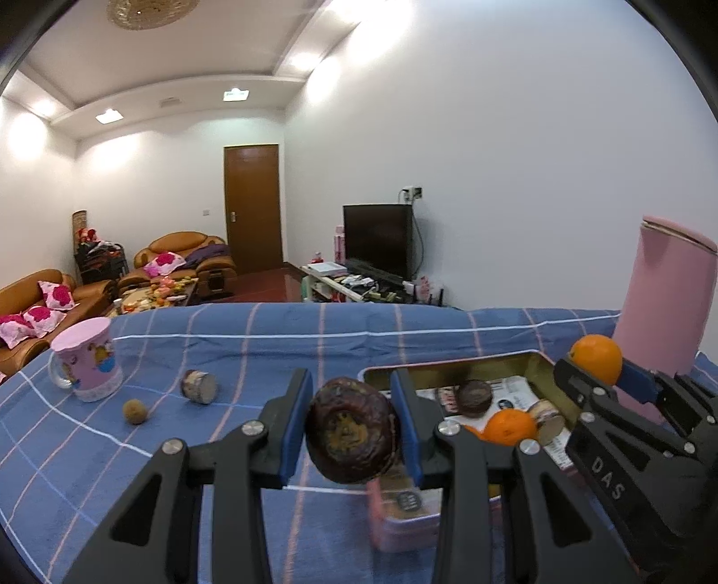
[request] Give me the range from the camera to the dark brown wrinkled fruit seen at x=352, y=436. (in cm) Return JSON.
[reply] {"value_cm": 8.9}
[request] Depth to point x=182, y=391, please. (in cm) Return JSON.
[reply] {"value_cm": 24.3}
[request] Quick one: depth of point x=125, y=222, in cm? Return JSON.
[reply] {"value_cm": 296.7}
[request] Compared to the pink tin tray seen at x=404, y=524, how much farther from the lens is point x=155, y=115, in cm? Return JSON.
[reply] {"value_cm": 253.2}
[request] Point x=435, y=122 or the small brownish fruit seen at x=136, y=411: which one is nearer the camera? Return JSON.
[reply] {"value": "small brownish fruit seen at x=136, y=411"}
[request] At what distance from the camera does point x=420, y=422 appear, in cm? Return JSON.
[reply] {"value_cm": 7.9}
[request] distance from the dark brown wrinkled fruit seen at x=352, y=436 to the small brownish fruit seen at x=136, y=411, in cm? Return JSON.
[reply] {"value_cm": 24.7}
